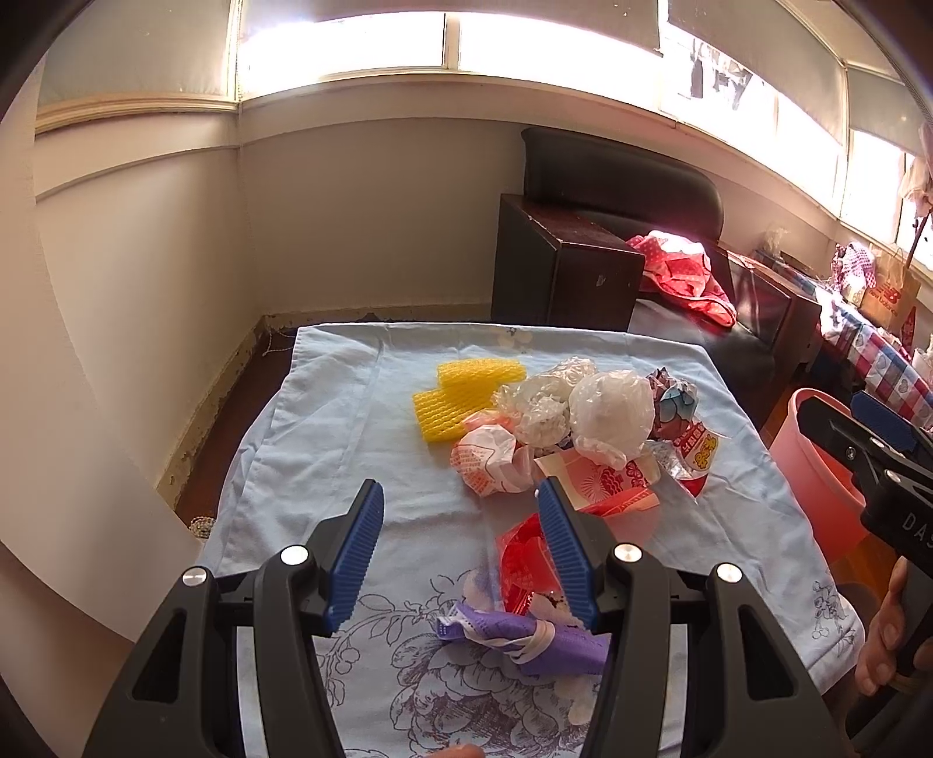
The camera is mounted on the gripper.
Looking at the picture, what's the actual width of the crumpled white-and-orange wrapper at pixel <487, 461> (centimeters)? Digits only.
5.6
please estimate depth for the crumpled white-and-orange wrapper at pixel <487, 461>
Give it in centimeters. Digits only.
22.7
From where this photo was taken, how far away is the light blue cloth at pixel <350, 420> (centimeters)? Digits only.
30.6
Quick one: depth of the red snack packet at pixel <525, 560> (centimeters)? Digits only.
15.0
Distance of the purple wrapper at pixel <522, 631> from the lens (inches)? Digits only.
5.7
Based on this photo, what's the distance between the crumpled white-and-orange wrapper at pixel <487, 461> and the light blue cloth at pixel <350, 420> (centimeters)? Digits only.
14.1
